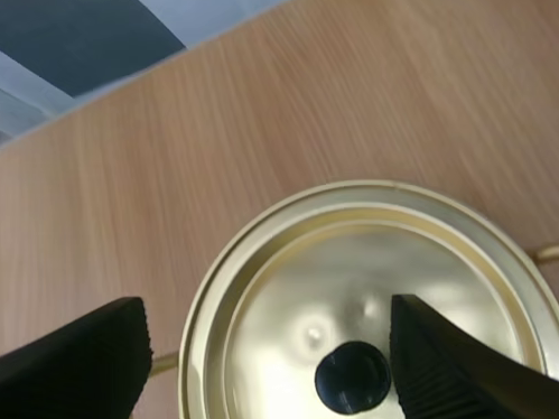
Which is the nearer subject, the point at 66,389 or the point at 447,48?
the point at 66,389

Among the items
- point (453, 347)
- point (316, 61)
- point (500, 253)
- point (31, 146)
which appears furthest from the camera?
point (31, 146)

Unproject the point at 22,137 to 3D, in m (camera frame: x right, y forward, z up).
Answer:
(-0.238, 0.422, 0.068)

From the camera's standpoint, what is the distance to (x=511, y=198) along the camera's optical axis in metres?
0.24

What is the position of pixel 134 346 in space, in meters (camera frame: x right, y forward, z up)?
(-0.036, 0.112, -0.034)

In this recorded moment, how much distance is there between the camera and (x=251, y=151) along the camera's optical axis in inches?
12.71

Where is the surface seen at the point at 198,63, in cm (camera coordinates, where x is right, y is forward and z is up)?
(-6.6, 36.5, 12.2)

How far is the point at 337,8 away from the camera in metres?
0.33

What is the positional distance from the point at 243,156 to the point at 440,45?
0.16 m

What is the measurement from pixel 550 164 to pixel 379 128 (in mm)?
107

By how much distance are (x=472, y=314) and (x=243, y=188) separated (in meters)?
0.18

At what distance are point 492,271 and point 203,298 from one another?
139 mm

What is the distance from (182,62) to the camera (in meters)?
0.37

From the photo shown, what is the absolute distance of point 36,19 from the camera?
38.4 centimetres

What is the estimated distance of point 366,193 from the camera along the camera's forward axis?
0.21 m

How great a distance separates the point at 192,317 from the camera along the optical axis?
0.738 feet

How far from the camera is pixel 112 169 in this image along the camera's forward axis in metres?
0.37

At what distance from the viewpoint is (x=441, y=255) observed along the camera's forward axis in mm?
194

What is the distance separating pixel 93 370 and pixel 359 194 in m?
0.14

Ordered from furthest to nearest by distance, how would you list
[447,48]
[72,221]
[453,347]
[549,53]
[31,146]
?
[31,146] → [72,221] → [447,48] → [549,53] → [453,347]

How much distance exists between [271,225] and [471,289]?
9.9cm

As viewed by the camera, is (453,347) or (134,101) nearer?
(453,347)

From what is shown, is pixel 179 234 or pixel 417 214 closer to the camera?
pixel 417 214
